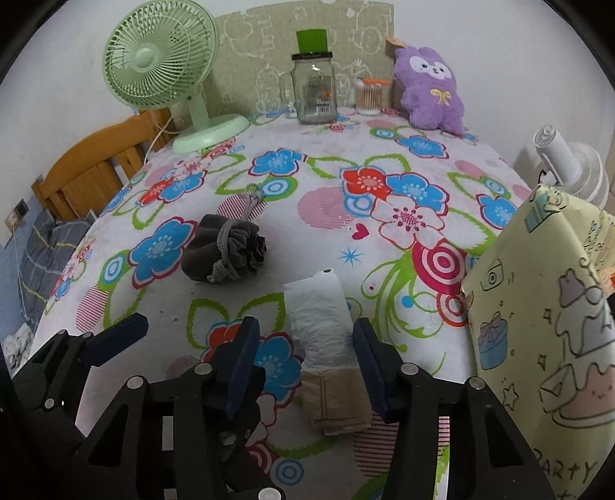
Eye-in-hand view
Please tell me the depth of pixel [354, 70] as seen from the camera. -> 39 centimetres
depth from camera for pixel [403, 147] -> 29 centimetres
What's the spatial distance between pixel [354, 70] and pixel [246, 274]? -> 52 centimetres
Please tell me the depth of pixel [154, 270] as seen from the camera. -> 19 centimetres
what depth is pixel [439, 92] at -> 30 centimetres
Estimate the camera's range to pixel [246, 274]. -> 16 centimetres
